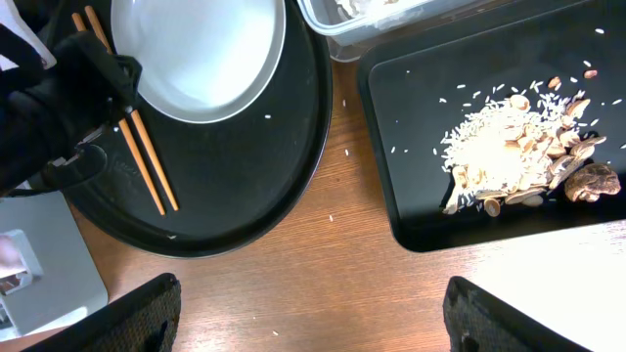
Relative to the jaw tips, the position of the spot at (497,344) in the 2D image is lower.
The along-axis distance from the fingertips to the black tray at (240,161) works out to 0.249 m.
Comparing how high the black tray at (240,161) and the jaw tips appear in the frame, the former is higher.
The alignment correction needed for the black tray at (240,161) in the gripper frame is 0.078 m to the left and 0.059 m down.
